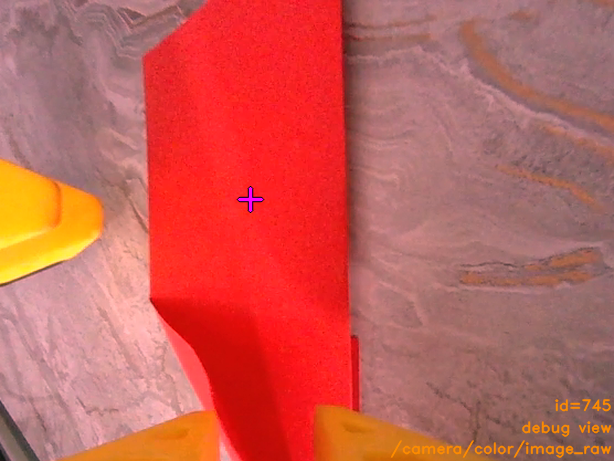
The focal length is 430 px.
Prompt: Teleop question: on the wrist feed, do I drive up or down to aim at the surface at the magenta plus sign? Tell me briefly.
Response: It's up.

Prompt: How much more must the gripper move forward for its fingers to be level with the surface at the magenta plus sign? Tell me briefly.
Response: Around 5.3 cm forward.

